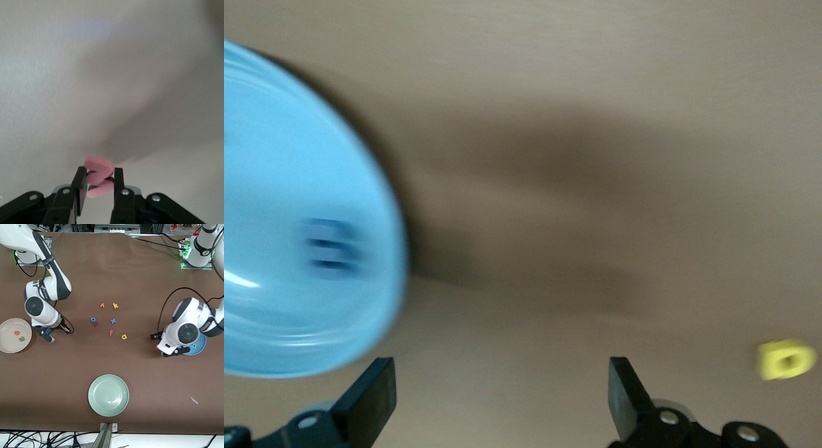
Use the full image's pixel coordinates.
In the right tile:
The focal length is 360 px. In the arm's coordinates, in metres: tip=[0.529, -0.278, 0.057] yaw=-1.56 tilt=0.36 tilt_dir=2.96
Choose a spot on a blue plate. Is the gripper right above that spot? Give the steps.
Blue plate: pixel (280, 140)
Where the gripper would land: (515, 287)
Error right in the picture ≈ -0.117 m
Error up in the picture ≈ 0.091 m
Picture right, in the arm's axes = (cos(yaw), sin(yaw)) = (cos(-1.56), sin(-1.56)) = (0.011, -1.000)
Picture up, in the arm's axes = (-sin(yaw), cos(yaw)) = (1.000, 0.011)
Move = error right · picture right + error up · picture up = -0.117 · (0.011, -1.000) + 0.091 · (1.000, 0.011) = (0.090, 0.118) m
Goal = tip + move = (0.529, -0.278) + (0.090, 0.118) = (0.619, -0.160) m
Distance to move = √(0.090² + 0.118²) = 0.148 m
Lined up (within 0.02 m)? 0.148 ≥ 0.02, so no
